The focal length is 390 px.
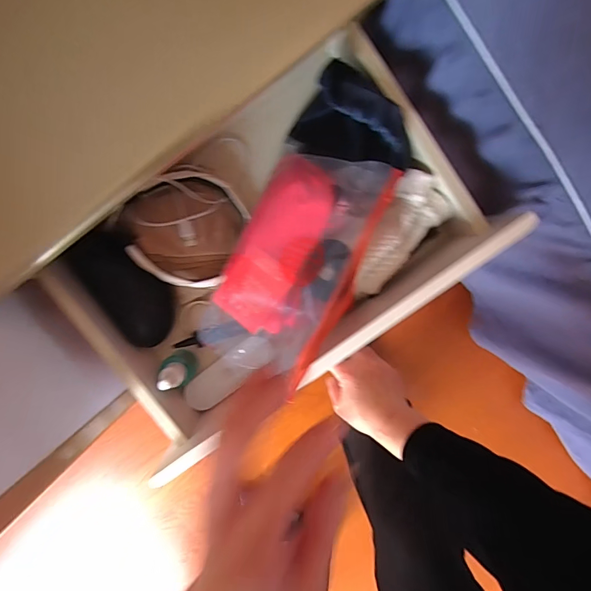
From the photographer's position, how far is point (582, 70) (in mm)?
312

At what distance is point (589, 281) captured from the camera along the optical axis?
1.316 ft

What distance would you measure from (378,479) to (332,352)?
0.270 m

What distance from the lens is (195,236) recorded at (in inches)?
18.57

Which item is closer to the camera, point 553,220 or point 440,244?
point 553,220

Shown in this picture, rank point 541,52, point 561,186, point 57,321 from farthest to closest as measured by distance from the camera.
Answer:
1. point 57,321
2. point 561,186
3. point 541,52

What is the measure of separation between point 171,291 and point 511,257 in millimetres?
464

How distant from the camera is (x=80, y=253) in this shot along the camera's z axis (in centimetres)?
44.4

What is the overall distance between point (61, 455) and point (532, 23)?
1.862 ft

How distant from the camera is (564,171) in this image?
1.138 feet

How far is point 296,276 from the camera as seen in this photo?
1.422 feet

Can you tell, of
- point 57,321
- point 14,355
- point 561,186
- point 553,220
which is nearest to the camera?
point 561,186

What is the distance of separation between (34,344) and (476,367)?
83.0cm

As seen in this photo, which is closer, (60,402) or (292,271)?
(292,271)

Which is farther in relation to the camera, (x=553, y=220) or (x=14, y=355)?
(x=14, y=355)

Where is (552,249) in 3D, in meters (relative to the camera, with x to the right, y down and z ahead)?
(0.285, -0.051, 0.428)

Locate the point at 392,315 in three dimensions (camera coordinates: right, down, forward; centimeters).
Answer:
(10.5, 2.1, 41.5)

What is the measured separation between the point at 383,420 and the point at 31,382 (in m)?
0.410

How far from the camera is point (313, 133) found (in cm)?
49.0

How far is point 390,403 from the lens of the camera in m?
0.411

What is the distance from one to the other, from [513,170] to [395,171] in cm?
12.0

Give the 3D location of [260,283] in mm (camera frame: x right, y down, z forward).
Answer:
(-40, -14, 442)

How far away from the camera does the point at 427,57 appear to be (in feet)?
1.342
